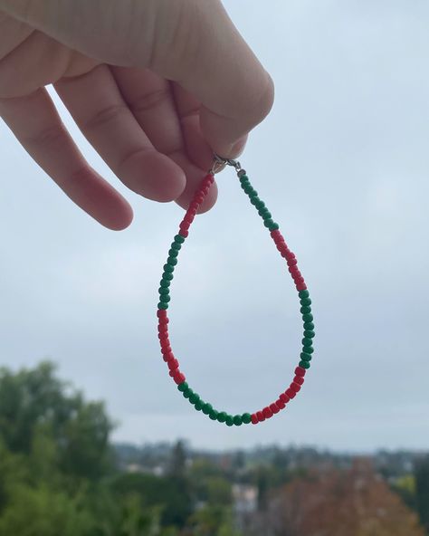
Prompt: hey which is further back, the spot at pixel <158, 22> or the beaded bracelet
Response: The beaded bracelet

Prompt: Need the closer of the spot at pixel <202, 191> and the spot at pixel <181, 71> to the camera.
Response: The spot at pixel <181, 71>

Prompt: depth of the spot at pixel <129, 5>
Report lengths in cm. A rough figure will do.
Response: 24 cm

